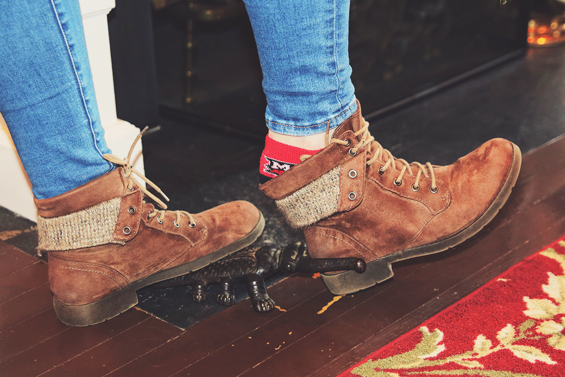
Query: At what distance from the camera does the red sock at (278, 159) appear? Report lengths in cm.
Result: Roughly 100.8 cm.
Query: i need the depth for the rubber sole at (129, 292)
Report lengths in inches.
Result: The depth is 42.3 in.
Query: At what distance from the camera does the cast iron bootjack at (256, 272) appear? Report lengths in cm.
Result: It's 110.2 cm away.
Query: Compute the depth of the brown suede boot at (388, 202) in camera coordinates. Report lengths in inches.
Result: Close to 40.7 in.
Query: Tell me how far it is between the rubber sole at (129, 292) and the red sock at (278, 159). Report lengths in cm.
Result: Looks like 25.2 cm.
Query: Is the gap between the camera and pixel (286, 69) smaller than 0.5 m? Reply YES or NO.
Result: NO.
